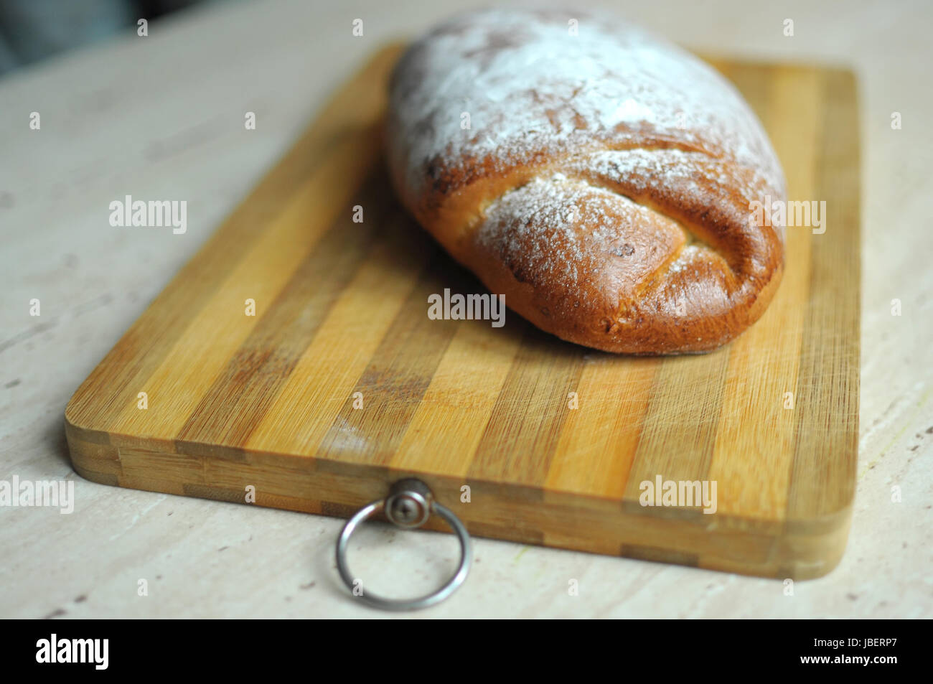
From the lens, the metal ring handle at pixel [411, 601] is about 351 mm away.
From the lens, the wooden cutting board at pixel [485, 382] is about 399 mm away.
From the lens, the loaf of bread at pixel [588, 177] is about 410 mm away.
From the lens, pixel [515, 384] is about 398 mm away.
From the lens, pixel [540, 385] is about 397 mm away.
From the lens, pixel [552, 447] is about 373 mm away.
